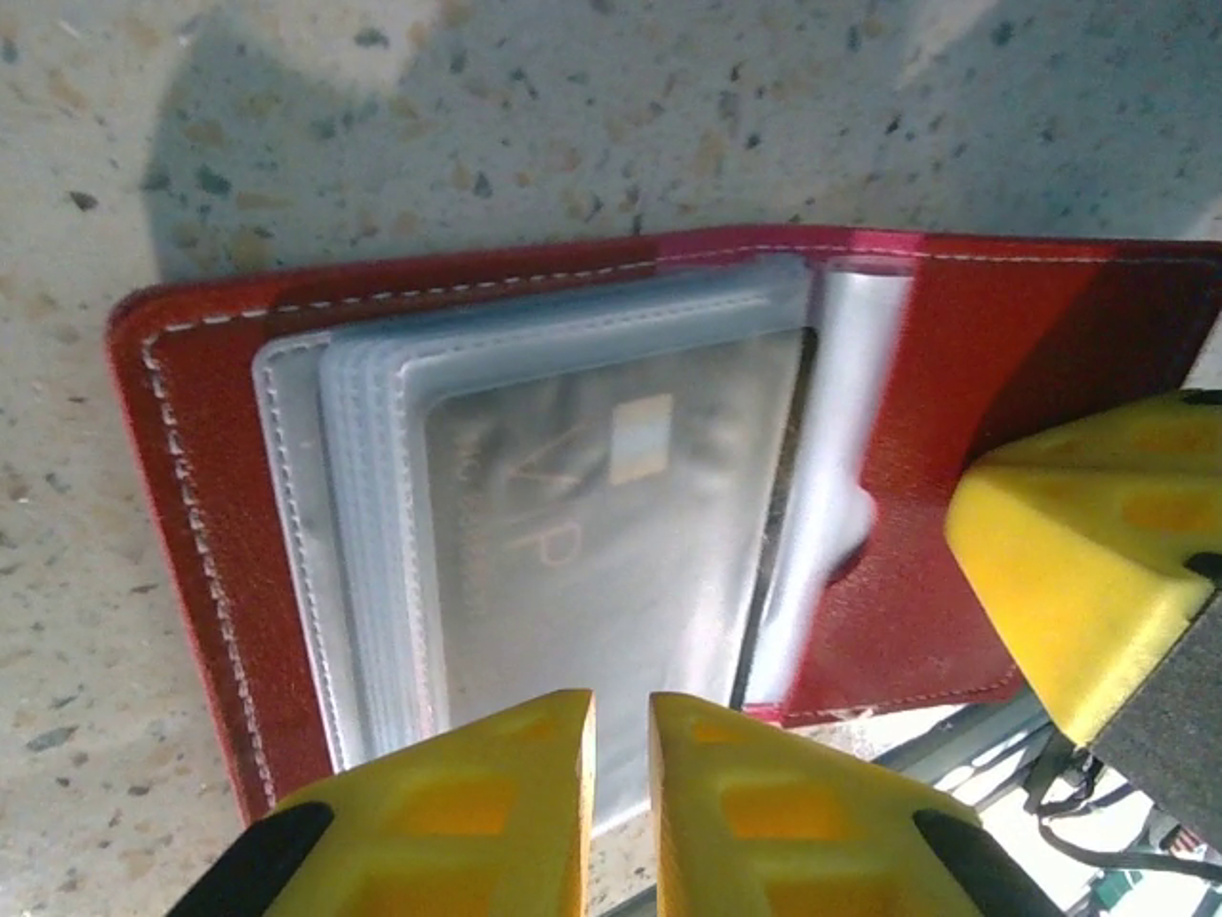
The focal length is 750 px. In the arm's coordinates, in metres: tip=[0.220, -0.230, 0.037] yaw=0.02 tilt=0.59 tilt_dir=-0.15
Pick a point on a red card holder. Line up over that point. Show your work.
Red card holder: at (1028, 335)
Spot straight below the gripper: (565, 659)
Gap right in the picture ≈ 0.081 m
Gap up in the picture ≈ 0.031 m
Picture right, in the arm's axes = (cos(yaw), sin(yaw)) = (cos(0.02), sin(0.02)) = (1.000, 0.020)
Picture up, in the arm's axes = (-sin(yaw), cos(yaw)) = (-0.020, 1.000)
Move = gap right * picture right + gap up * picture up = 0.081 * (1.000, 0.020) + 0.031 * (-0.020, 1.000) = (0.080, 0.033) m
Target = tip + move = (0.220, -0.230) + (0.080, 0.033) = (0.300, -0.197) m
Length of the move = sqrt(0.080^2 + 0.033^2) = 0.087 m
Lined up before moving (within 0.02 m)? 0.087 >= 0.02, so no
